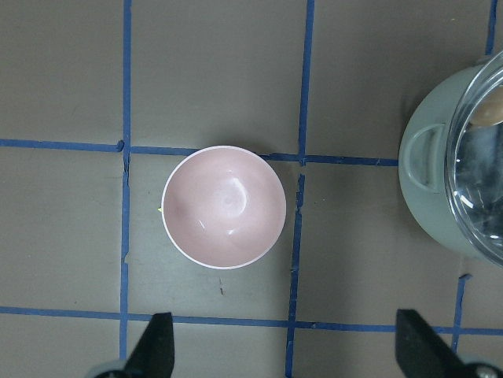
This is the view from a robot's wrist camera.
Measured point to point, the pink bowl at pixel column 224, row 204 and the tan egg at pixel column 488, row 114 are 341 millimeters apart.
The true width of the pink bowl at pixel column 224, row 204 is 148 millimeters.
